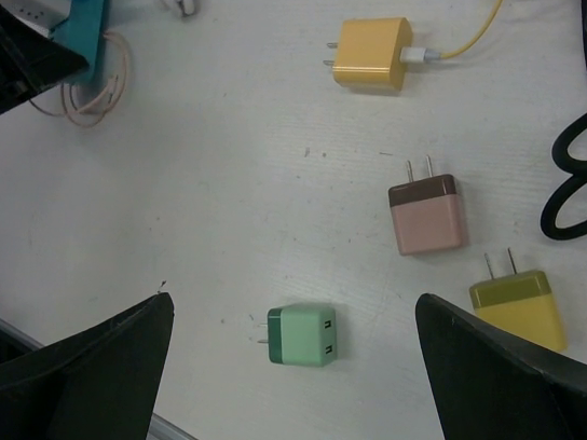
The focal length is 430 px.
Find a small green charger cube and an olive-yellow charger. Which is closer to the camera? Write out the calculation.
Small green charger cube: pixel (303, 334), depth ≈ 29.8 cm
Olive-yellow charger: pixel (518, 306), depth ≈ 23.1 cm
Comparison: 23.1 < 29.8
Closer to the camera: olive-yellow charger
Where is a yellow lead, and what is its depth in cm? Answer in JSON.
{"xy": [471, 43], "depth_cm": 25.9}
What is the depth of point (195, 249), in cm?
38.5
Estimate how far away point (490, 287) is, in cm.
23.9
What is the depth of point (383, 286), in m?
0.30
